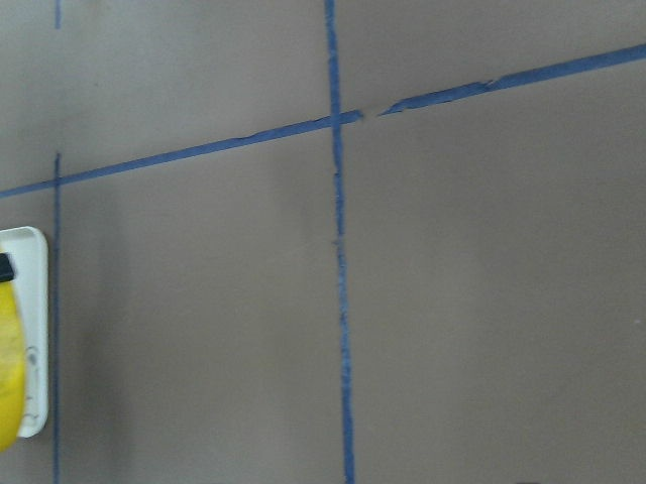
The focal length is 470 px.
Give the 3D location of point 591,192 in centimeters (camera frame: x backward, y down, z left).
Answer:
(-32.2, -3.3, -18.5)

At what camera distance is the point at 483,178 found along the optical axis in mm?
355

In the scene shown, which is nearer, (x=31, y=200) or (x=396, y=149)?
(x=396, y=149)

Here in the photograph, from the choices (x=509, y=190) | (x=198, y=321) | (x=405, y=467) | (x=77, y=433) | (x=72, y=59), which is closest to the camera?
(x=509, y=190)

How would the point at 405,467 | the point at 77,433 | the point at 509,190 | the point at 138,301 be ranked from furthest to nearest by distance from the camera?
the point at 77,433, the point at 138,301, the point at 405,467, the point at 509,190

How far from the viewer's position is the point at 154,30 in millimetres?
528

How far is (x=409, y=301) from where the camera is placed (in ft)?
1.239

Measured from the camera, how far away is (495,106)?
35.3cm

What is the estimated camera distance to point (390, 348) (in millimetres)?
384

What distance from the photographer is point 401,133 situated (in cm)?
38.7

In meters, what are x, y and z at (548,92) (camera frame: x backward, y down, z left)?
(-0.337, -0.107, -0.162)

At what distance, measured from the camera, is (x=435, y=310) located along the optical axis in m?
0.368

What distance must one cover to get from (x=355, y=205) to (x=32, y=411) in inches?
20.13

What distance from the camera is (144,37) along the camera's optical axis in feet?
1.754

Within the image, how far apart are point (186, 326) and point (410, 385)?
0.242 meters

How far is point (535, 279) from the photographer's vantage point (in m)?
0.336

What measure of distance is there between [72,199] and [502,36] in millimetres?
516

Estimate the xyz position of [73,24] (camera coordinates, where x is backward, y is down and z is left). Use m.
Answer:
(-0.599, -0.279, 0.324)

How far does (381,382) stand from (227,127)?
11.30 inches

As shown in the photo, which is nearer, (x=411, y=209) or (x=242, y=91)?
(x=411, y=209)

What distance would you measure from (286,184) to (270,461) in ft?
0.848

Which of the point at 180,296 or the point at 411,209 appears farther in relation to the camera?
the point at 180,296

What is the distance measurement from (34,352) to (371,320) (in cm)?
47.0
